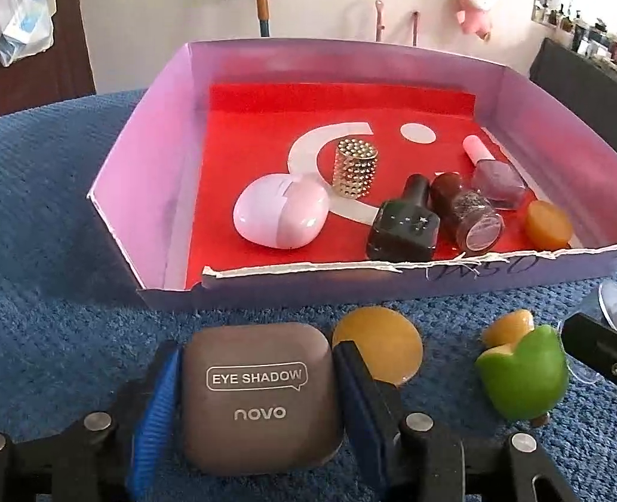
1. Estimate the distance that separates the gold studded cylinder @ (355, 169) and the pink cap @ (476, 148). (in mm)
122
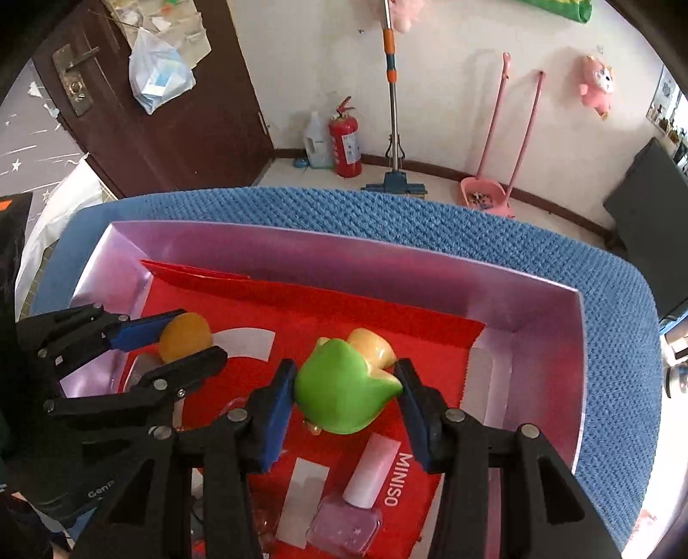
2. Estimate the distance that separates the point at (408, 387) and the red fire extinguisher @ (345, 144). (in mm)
1150
